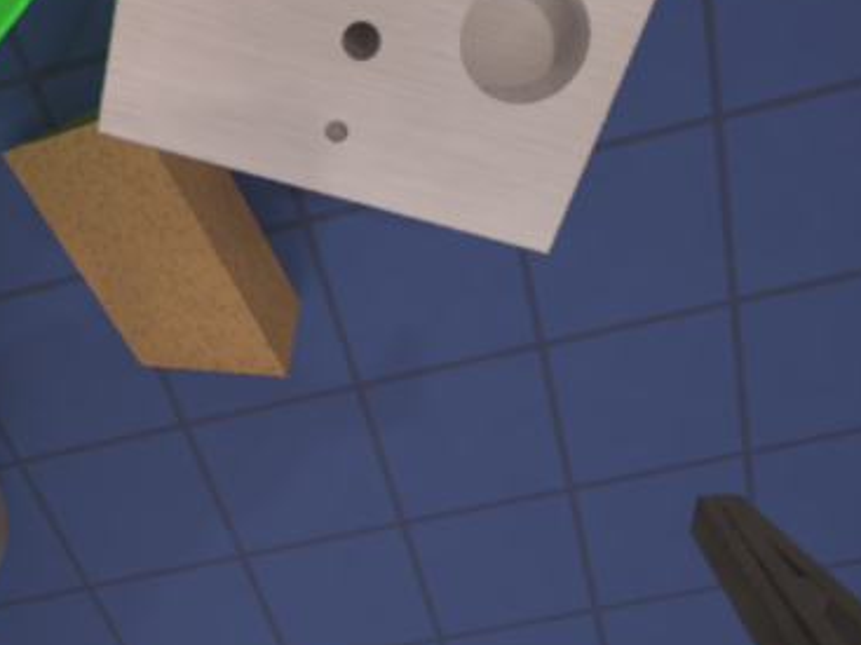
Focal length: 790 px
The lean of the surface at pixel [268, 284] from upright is 0°.
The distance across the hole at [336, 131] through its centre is 0.4 centimetres.
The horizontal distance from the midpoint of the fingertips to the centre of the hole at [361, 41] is 4.6 centimetres.
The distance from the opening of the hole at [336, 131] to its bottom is 0.4 centimetres.
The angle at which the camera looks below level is 60°.
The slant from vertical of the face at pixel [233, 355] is 54°.
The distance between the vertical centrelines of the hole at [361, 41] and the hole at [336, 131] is 1.7 centimetres.
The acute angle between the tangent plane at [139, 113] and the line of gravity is 90°.
